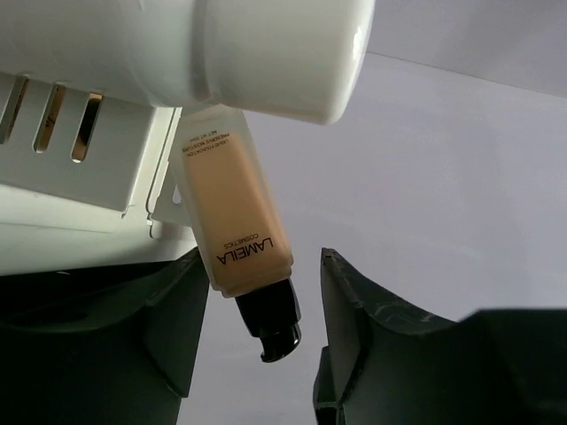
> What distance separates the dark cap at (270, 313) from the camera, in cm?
It's 12.8 cm away.
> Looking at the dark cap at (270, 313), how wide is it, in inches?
Something like 0.8 in.
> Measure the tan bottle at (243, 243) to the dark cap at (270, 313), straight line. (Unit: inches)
They're about 1.1 in apart.
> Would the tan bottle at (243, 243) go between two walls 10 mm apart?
Nope
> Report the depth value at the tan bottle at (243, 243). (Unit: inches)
Somewhere near 4.9 in.
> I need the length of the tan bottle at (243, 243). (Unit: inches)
Probably 3.8 in.
